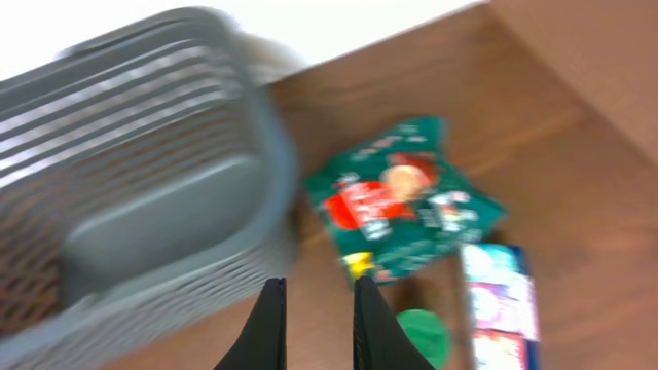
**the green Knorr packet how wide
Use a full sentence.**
From the image, the width of the green Knorr packet is estimated at 19.6 centimetres.

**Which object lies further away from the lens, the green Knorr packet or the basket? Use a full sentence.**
For the green Knorr packet versus the basket, the deeper object is the basket.

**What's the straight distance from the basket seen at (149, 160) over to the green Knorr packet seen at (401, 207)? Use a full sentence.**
The basket seen at (149, 160) and the green Knorr packet seen at (401, 207) sit about 40.1 centimetres from each other.

